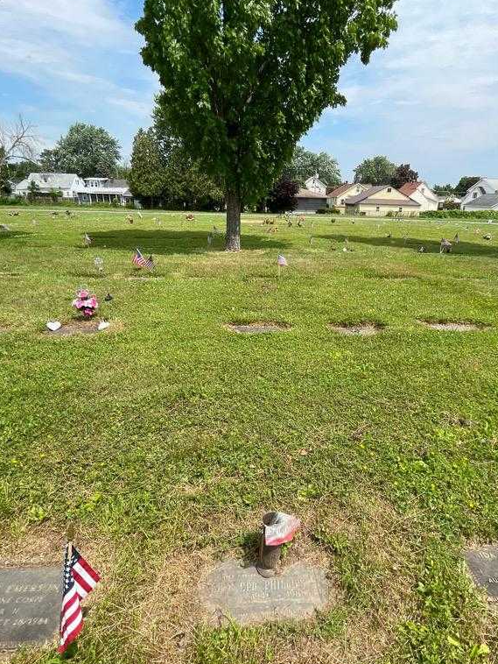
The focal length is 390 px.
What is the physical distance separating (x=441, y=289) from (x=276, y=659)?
9665 mm

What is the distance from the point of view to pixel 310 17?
1191 cm

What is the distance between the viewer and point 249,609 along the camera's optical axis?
2.24 metres

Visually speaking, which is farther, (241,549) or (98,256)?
(98,256)

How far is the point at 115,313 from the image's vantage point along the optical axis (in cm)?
752

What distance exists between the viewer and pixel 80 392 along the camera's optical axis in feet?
15.3

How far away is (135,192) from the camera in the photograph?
56.1m

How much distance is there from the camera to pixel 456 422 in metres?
3.98

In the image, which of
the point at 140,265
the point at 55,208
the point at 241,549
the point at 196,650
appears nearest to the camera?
the point at 196,650

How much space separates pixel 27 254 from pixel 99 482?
12652 millimetres

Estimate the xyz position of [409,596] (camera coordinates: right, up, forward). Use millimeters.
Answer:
(972, -1594, 2270)

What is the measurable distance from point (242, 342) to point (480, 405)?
11.1 ft

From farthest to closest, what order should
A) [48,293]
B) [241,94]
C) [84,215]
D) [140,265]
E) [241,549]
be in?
[84,215] → [241,94] → [140,265] → [48,293] → [241,549]

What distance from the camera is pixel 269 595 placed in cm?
232

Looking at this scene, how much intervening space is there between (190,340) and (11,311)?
3639 mm

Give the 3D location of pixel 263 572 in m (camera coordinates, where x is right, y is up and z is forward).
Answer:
(0.10, -1.52, 2.45)

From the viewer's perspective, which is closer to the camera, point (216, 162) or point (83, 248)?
point (216, 162)

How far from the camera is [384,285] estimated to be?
33.1 ft

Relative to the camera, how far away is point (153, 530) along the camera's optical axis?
276 centimetres

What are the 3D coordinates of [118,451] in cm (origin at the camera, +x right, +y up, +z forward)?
(-116, -107, 359)

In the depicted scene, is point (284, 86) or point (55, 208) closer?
point (284, 86)

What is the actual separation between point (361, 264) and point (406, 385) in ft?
30.2

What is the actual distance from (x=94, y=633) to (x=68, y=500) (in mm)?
1113
